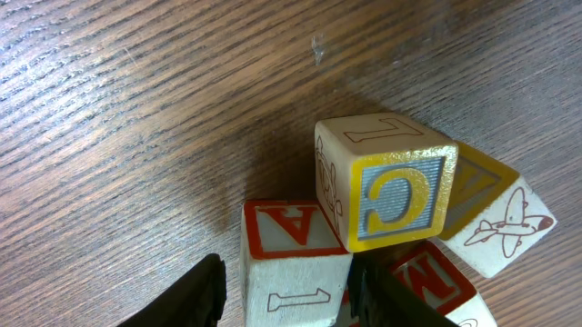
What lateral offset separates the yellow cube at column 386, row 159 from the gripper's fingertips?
right by 0.023 m

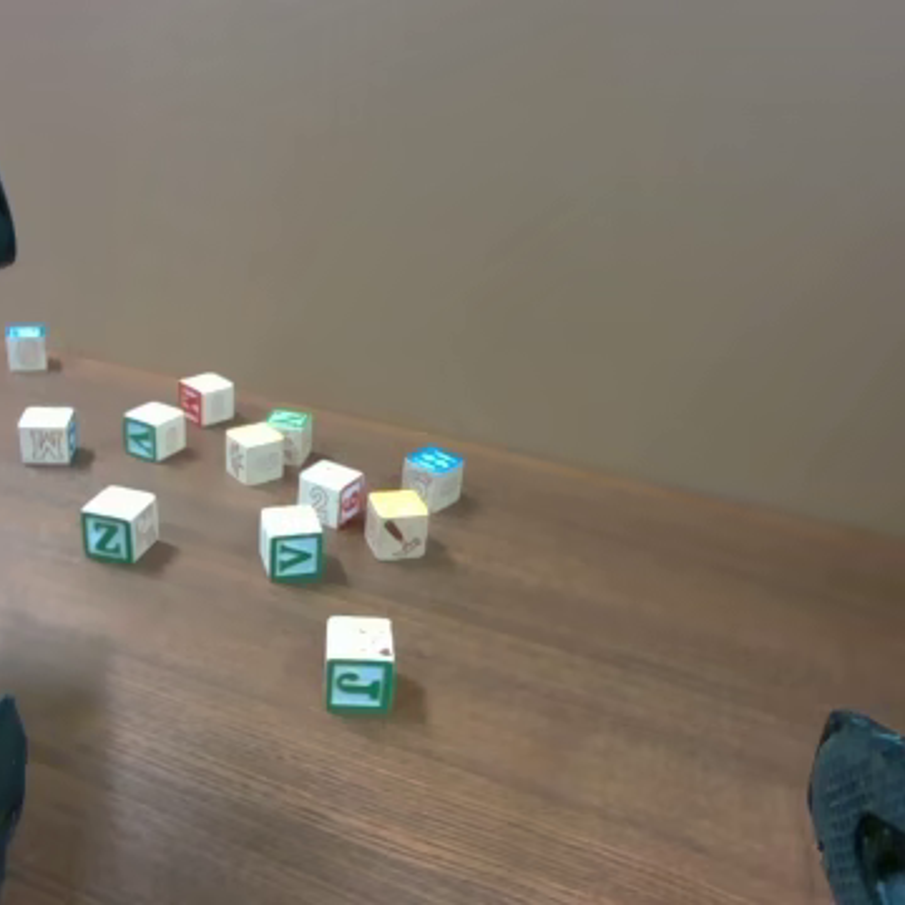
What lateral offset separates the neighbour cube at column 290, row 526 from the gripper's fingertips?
left by 0.072 m

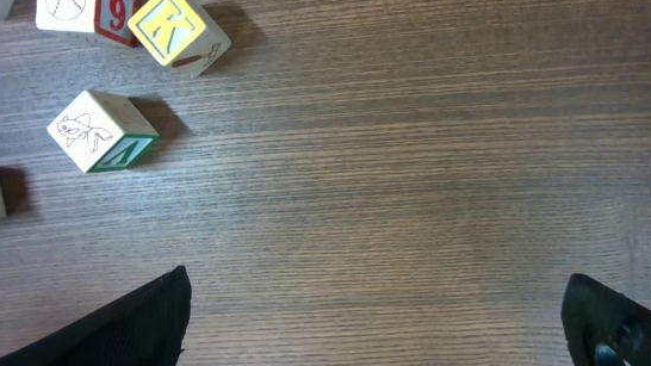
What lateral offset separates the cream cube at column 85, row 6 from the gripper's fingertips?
left by 0.146 m

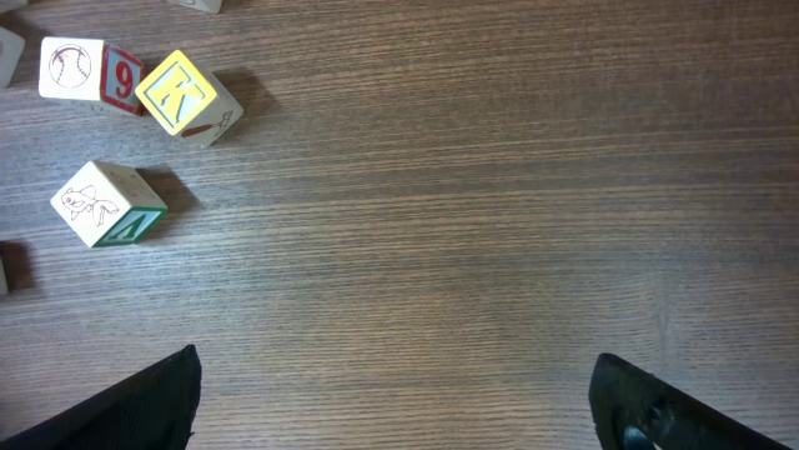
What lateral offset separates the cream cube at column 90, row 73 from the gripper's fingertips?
left by 0.146 m

